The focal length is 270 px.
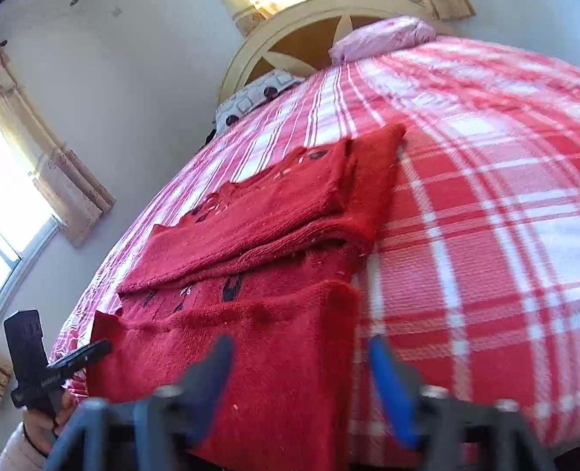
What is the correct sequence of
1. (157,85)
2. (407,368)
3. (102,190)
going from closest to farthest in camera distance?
(407,368) → (102,190) → (157,85)

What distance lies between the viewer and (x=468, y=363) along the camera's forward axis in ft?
0.295

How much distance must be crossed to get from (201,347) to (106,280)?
54.7 centimetres

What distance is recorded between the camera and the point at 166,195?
841mm

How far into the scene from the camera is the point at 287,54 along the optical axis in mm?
1546

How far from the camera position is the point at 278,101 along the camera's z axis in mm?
1155

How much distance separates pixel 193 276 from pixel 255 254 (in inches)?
3.49

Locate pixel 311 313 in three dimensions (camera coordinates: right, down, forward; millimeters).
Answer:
(12, 41, 136)

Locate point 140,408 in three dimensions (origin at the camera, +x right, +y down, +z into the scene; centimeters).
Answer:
(-4.6, 5.0, 5.9)

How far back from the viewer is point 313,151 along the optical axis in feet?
1.087

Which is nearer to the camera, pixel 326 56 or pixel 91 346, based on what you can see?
pixel 91 346

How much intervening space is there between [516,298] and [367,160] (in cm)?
15.0

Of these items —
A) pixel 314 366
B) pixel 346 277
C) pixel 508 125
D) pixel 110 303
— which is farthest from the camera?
pixel 110 303

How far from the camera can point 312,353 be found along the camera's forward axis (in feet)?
0.403

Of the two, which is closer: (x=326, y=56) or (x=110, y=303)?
(x=110, y=303)

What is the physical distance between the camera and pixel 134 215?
166.4cm

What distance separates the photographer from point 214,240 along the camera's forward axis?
0.861 feet

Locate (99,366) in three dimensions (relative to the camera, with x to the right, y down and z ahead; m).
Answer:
(-0.236, 0.149, 0.235)

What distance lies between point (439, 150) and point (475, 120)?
3.08 inches

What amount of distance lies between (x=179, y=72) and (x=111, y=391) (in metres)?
2.297

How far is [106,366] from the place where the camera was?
0.764 ft

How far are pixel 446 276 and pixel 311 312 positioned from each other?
7.6 centimetres

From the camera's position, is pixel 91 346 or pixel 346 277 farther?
pixel 91 346
